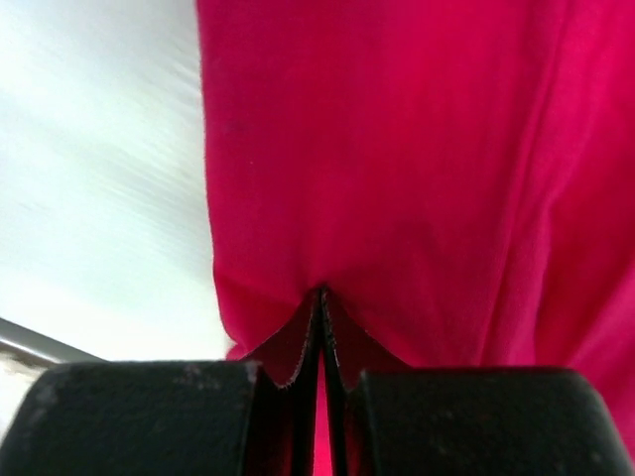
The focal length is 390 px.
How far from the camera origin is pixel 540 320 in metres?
0.145

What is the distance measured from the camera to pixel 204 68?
110 mm

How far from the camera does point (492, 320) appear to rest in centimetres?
14.3

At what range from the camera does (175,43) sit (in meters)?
0.110

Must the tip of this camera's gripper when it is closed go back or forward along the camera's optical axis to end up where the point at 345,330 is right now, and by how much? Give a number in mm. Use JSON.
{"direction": "back", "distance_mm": 47}

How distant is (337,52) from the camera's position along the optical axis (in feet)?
0.351

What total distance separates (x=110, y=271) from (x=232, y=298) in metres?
0.052

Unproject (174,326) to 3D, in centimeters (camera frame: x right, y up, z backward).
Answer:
(-6.5, -3.5, -16.7)

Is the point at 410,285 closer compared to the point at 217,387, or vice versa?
the point at 217,387

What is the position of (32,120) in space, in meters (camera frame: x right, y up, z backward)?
(-0.095, 0.040, -0.125)

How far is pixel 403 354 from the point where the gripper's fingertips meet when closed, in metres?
0.040

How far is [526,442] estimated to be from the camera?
3.0 centimetres

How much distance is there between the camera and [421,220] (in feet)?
0.424

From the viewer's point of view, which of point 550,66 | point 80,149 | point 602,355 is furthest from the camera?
point 602,355

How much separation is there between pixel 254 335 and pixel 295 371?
0.082 m

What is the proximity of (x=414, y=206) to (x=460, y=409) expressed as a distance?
0.101 meters

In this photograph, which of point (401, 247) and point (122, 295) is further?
point (122, 295)

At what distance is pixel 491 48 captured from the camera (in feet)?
0.350

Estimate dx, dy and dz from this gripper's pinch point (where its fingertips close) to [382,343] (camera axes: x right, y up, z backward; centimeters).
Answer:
(2.3, -2.0, -0.1)

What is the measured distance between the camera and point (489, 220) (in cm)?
12.6

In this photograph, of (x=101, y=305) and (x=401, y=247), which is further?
(x=101, y=305)

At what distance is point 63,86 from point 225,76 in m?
0.053

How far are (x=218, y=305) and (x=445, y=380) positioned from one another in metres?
0.130

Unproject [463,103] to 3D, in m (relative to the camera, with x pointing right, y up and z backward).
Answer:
(0.040, 0.041, -0.113)

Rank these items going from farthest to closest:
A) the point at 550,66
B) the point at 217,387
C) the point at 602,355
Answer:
1. the point at 602,355
2. the point at 550,66
3. the point at 217,387

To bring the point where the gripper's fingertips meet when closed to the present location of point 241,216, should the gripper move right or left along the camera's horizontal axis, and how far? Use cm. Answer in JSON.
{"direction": "left", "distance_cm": 2.6}

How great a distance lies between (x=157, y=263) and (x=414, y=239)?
97mm
